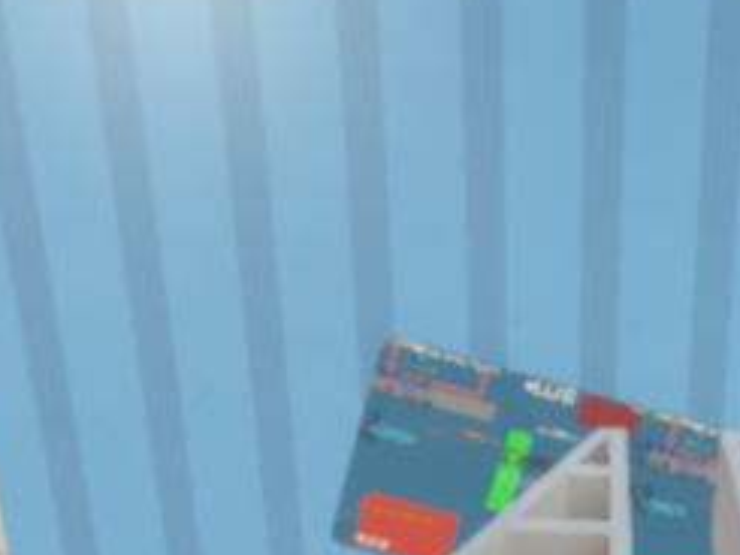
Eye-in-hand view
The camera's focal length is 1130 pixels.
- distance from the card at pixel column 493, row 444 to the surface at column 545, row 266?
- Roughly 4.3 centimetres
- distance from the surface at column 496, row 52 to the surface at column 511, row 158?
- Roughly 2.1 centimetres
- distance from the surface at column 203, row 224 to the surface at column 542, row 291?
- Roughly 7.1 centimetres
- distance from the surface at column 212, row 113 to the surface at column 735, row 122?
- Roughly 10.3 centimetres
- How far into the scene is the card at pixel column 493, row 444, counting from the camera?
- Roughly 24.9 centimetres
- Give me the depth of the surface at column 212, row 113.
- Roughly 23.5 centimetres
